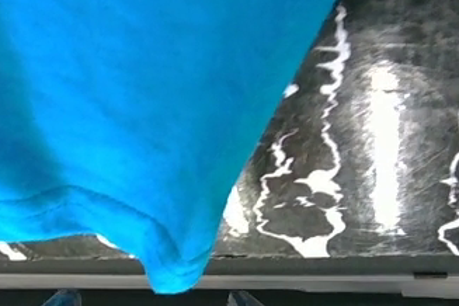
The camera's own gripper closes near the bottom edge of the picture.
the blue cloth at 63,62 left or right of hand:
left
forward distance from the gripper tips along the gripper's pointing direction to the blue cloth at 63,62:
1.5 centimeters
